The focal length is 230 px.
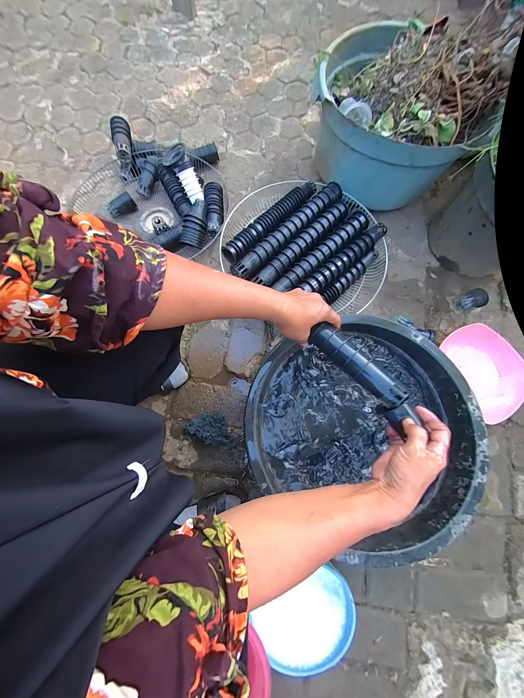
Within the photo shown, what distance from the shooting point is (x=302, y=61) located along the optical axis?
820 millimetres

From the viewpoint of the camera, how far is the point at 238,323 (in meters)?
0.639

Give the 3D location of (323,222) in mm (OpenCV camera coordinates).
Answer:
(159, -326, 595)

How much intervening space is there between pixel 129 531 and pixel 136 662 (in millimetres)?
89

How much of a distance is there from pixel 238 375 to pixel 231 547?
40.2 centimetres

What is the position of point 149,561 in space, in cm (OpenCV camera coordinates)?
(-10.2, 19.3, 20.9)

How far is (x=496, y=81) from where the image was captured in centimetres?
49.6

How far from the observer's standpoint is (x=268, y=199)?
73.4 centimetres

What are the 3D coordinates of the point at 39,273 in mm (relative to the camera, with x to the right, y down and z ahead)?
(-150, -51, 155)

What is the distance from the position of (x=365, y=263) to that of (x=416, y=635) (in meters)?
0.879

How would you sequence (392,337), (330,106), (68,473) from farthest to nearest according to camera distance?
(330,106) → (392,337) → (68,473)

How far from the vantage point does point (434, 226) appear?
0.683 m

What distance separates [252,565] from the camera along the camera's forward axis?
0.754ft

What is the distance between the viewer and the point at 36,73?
81.4cm

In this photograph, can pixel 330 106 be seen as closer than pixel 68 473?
No

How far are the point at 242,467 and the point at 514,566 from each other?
2.179 ft

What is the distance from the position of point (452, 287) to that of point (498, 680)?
934 mm

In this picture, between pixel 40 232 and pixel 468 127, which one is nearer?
pixel 40 232

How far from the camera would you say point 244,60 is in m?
0.826

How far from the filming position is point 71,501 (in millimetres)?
178

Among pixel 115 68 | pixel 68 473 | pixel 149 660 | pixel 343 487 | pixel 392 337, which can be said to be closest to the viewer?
pixel 149 660

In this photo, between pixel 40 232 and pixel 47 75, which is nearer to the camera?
pixel 40 232

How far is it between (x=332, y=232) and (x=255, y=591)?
66.7 centimetres
